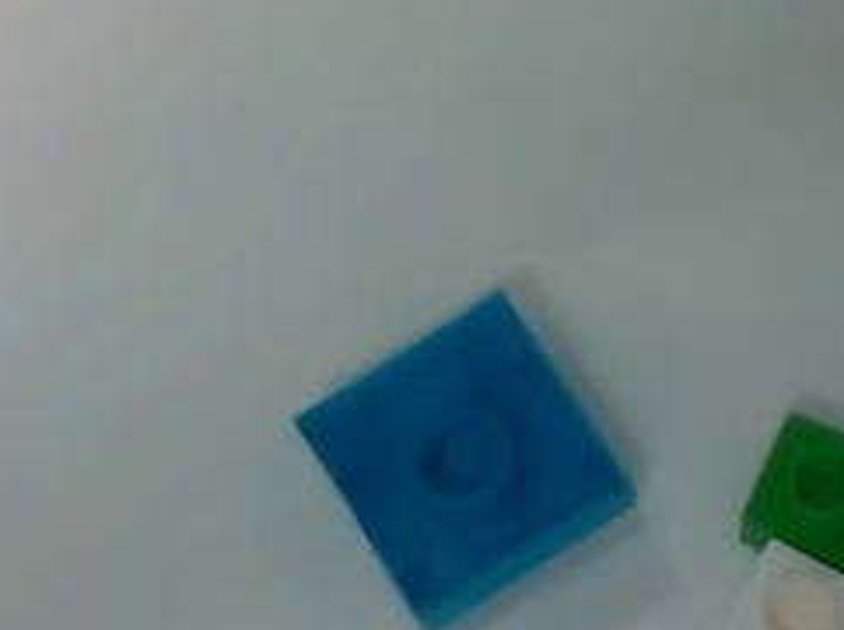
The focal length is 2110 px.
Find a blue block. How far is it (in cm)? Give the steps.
Location: (474, 470)
Edge pixels: (401, 355), (534, 564)
Apparent span = √((534 - 401)² + (564 - 355)²) = 248 px
Real span ≈ 3.2 cm
Depth = focal length × real span / apparent span = 2110 × 3.2 / 248 = 27.2 cm
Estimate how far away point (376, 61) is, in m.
0.293
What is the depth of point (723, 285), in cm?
27.5
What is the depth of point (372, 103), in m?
0.291
